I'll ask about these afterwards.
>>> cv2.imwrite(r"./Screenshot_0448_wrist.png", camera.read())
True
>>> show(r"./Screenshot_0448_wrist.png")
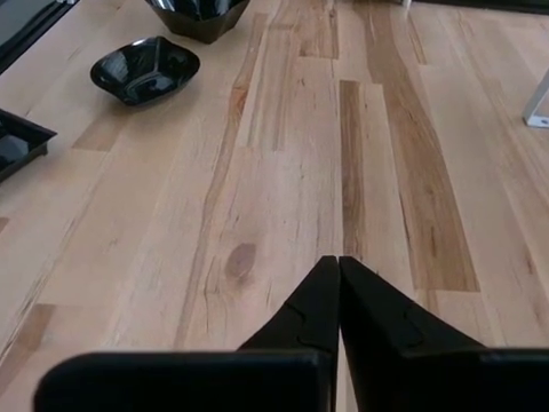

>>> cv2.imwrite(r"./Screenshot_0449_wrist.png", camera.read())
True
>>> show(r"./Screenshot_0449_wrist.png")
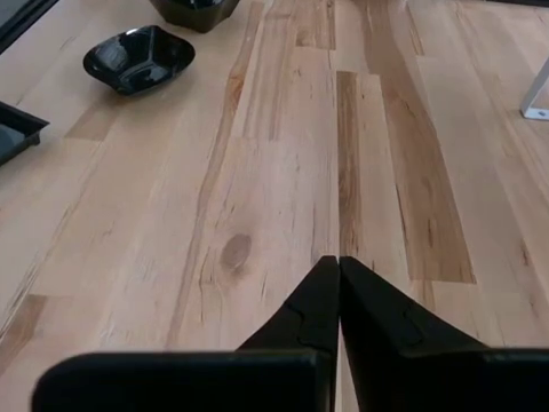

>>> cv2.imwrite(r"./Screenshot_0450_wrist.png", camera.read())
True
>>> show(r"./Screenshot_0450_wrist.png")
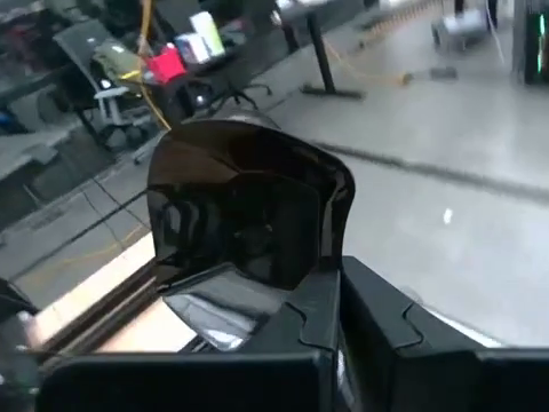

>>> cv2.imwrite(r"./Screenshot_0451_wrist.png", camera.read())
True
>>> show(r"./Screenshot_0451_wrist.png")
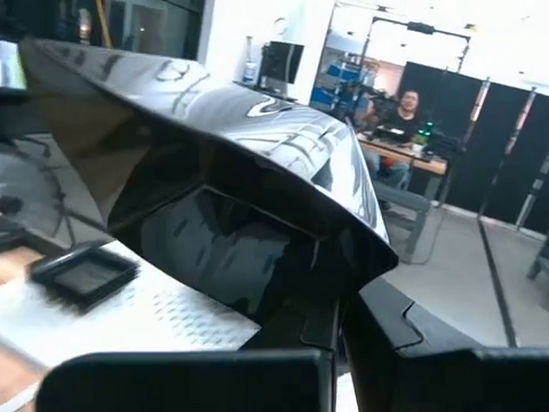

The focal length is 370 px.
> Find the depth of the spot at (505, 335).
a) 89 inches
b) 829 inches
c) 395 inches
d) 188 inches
a
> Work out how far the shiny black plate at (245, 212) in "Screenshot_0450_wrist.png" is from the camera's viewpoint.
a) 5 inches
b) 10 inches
a
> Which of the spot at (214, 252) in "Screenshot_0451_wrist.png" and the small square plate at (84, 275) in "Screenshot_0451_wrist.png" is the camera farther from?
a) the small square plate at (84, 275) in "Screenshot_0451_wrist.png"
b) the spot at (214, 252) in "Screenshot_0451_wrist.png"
a
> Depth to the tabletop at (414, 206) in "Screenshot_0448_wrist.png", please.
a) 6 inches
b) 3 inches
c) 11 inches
c
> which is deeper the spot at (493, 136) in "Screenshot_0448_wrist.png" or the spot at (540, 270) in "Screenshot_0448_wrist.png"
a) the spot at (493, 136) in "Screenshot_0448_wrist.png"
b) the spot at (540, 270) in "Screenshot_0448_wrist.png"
a
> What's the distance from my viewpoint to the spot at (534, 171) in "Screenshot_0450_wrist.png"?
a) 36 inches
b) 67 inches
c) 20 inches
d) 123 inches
b
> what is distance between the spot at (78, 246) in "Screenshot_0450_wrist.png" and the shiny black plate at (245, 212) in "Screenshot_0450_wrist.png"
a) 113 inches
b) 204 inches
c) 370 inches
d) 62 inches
a
